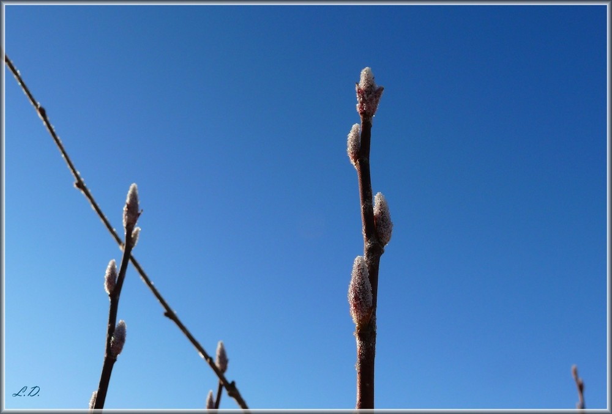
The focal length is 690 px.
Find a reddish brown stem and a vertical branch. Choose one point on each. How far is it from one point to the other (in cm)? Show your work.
Reddish brown stem: at (372, 269), depth ≈ 14.5 cm
Vertical branch: at (371, 241), depth ≈ 14.8 cm
Gap across the image ≈ 0.6 cm
Depth gap = 14.8 − 14.5 = 0.3 cm
Total distance = √(gap across the image² + depth gap²) = √(0.6² + 0.3²) = 0.7 cm
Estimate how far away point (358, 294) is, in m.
0.139
